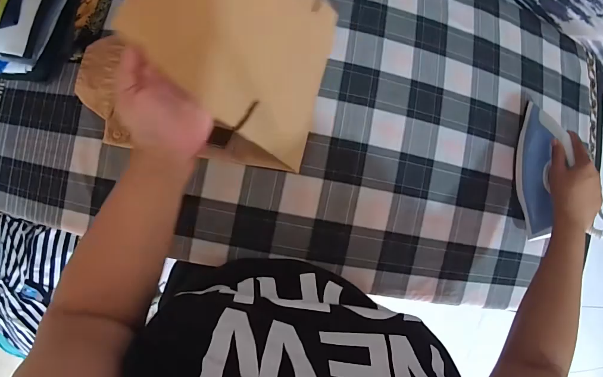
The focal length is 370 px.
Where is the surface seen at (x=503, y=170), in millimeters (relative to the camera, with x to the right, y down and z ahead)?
(315, -28, 507)

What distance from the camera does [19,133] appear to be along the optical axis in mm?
430

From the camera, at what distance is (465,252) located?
50.4cm

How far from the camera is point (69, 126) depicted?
0.436 metres

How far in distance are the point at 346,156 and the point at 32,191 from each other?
1.498 ft

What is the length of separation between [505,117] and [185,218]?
501 millimetres

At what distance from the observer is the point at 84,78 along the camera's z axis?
42.2 cm

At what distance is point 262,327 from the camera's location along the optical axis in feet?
0.859

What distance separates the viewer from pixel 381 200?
0.485 m

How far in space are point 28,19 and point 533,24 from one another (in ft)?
2.499

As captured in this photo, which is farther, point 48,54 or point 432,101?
point 432,101

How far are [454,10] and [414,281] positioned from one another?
420 millimetres

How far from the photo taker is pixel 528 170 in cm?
48.4

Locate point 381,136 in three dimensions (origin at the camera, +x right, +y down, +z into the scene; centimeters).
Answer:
(10.9, -6.9, 48.3)

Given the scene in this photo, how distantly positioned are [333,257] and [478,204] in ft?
0.770

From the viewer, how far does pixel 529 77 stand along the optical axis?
1.684 feet

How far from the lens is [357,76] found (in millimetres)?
479

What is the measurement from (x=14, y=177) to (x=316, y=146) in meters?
0.454

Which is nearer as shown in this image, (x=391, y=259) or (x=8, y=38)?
(x=8, y=38)

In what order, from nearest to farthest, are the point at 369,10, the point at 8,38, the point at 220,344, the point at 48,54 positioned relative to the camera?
the point at 220,344 → the point at 8,38 → the point at 48,54 → the point at 369,10

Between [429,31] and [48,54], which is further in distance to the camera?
[429,31]

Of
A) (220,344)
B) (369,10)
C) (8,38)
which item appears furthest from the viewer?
(369,10)

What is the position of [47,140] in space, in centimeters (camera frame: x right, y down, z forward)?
(-36.5, -7.1, 43.5)
